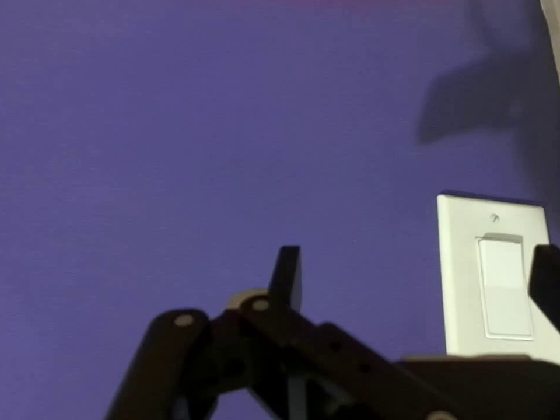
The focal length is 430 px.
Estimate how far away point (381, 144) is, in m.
0.299
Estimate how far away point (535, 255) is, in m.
0.157
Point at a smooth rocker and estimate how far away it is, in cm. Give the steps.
Location: (504, 286)
Edges: (499, 239), (510, 338)
Size in the image = √((510 − 499)² + (338 − 239)²) = 100 px
Real size ≈ 6.3 cm
Distance from the camera = focal length × real size ÷ size in the image = 430 × 6.3 ÷ 100 = 27.1 cm
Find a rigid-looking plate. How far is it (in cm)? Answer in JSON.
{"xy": [461, 292], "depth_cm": 26.7}
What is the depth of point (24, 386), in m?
0.214
